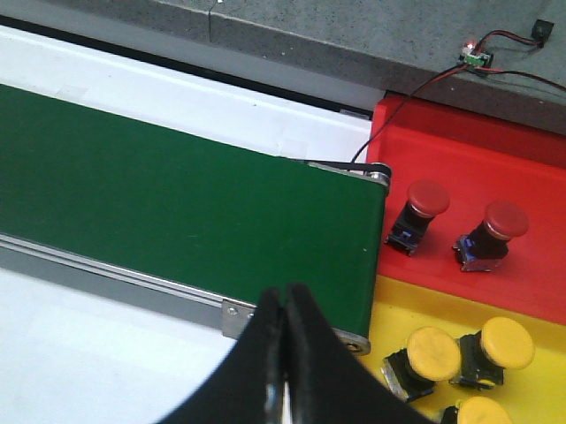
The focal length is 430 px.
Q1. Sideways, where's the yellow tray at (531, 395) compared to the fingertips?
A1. Probably 8.2 inches to the right.

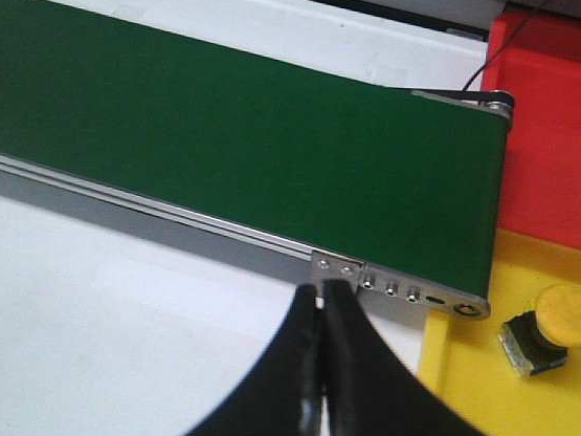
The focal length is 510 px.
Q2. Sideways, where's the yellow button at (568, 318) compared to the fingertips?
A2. Probably 5.6 inches to the right.

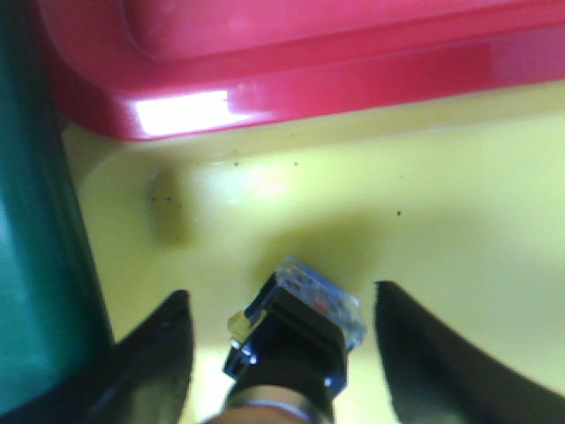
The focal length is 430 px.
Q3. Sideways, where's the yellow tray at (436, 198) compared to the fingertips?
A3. Probably 2.1 inches to the right.

